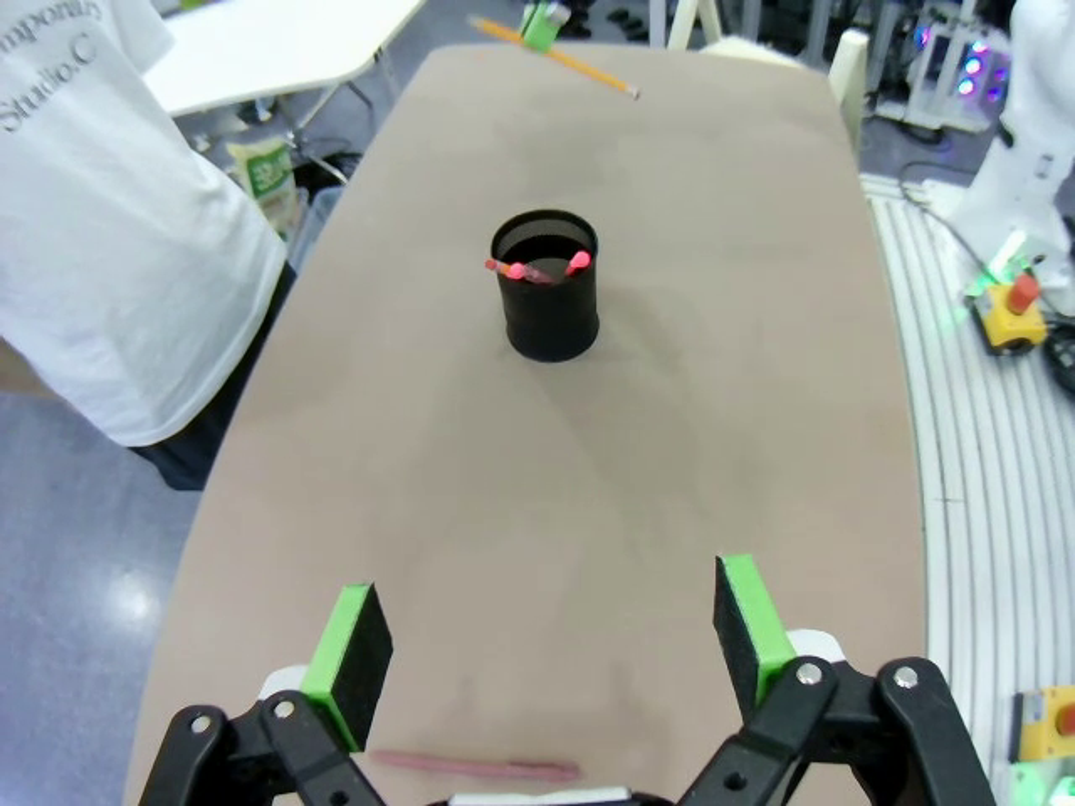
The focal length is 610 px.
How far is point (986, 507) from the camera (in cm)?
54.7
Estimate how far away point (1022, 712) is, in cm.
42.0
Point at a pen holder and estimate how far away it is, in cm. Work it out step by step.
Location: (550, 318)
Endpoints: (543, 210), (546, 361)
Span in pixels = √((546 - 543)² + (361 - 210)²) = 151 px
True span ≈ 12.7 cm
Distance from the camera = focal length × true span / span in pixels = 610 × 12.7 / 151 = 51.3 cm
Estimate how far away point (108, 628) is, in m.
1.350
